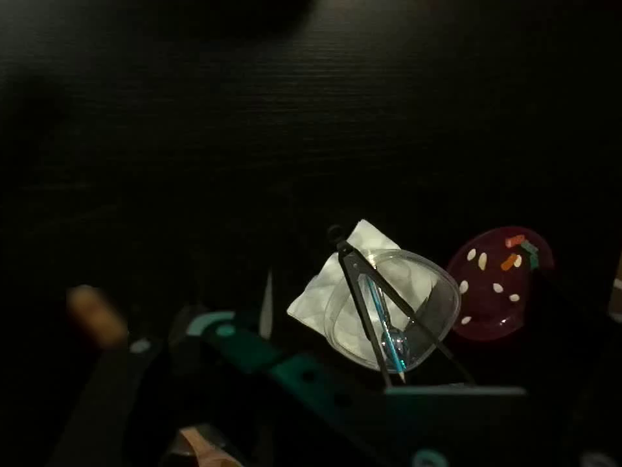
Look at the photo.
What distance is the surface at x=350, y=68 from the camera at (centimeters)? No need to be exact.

about 56 cm

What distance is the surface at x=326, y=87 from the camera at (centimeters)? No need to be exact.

about 56 cm

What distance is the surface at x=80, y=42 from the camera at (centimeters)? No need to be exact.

about 48 cm

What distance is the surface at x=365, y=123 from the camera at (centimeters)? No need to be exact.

about 58 cm

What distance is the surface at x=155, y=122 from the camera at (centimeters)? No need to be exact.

about 53 cm

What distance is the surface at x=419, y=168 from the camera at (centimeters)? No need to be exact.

about 62 cm

